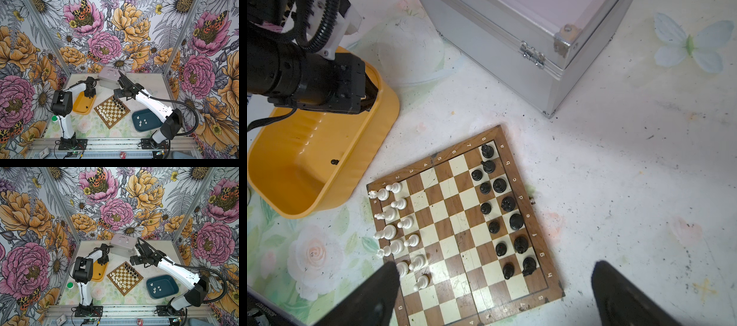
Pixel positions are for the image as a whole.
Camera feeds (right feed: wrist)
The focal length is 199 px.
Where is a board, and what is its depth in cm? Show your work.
Location: (450, 226)
Opposite edges: (394, 261), (533, 210)
Apparent size = sqrt((533 - 394)**2 + (261 - 210)**2) = 148 px
Physical size ~ 22.0 cm
Distance = focal length * physical size / apparent size = 199 * 22.0 / 148 = 29.6 cm
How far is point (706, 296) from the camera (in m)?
0.248
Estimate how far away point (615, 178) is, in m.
0.284
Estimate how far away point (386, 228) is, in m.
0.305
